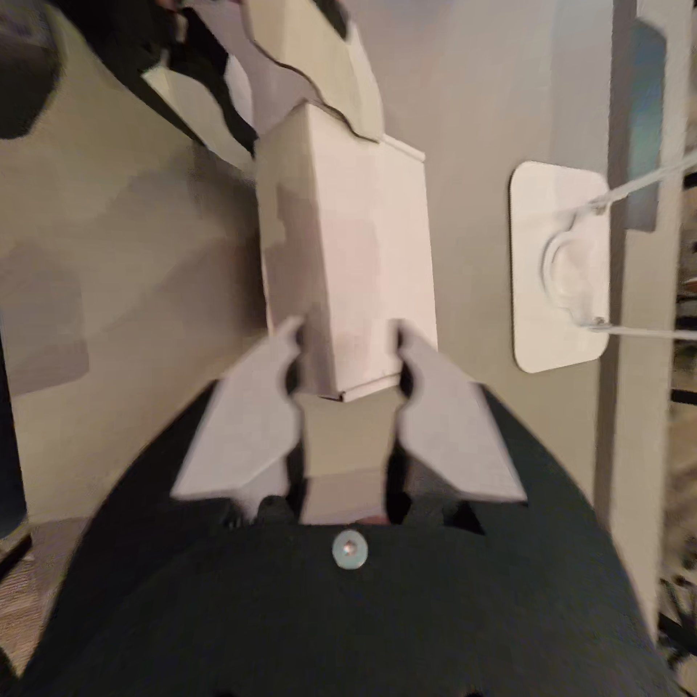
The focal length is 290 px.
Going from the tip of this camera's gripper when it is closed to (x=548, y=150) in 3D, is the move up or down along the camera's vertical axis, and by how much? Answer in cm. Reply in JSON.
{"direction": "up", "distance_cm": 20.4}

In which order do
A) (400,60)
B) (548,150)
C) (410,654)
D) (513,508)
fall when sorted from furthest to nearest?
1. (548,150)
2. (400,60)
3. (513,508)
4. (410,654)

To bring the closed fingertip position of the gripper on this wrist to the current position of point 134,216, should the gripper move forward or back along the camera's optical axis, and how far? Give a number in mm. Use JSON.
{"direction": "forward", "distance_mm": 38}

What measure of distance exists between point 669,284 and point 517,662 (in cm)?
61.6

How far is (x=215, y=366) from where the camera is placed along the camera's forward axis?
0.214 meters

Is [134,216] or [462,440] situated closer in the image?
[462,440]

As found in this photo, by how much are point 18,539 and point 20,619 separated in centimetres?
26.6

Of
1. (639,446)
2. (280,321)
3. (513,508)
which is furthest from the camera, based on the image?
(639,446)

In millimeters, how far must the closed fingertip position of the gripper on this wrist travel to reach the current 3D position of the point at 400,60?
258

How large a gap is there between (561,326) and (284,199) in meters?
0.346

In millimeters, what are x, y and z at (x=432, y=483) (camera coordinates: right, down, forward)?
(19, 30, 66)

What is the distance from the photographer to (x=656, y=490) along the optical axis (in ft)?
1.517

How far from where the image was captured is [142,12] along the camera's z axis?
0.113m

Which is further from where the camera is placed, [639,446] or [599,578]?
[639,446]

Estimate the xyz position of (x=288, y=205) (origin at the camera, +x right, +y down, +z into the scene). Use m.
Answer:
(-0.033, -0.079, 0.161)

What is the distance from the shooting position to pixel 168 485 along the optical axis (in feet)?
0.208

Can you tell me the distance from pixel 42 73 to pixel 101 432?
19.5 centimetres

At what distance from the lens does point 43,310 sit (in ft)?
0.578

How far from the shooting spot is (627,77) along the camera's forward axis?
36.4 cm

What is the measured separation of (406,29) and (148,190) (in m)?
0.256

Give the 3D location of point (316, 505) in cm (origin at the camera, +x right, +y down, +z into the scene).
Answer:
(-2.8, 13.4, 25.0)

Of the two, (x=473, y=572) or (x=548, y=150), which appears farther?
(x=548, y=150)

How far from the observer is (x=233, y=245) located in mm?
213

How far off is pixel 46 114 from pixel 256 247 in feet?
0.435

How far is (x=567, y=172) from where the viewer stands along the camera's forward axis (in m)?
0.331

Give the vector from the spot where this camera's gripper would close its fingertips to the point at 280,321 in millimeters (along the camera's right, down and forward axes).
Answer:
(-42, -1, 24)

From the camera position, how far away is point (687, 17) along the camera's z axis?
401mm
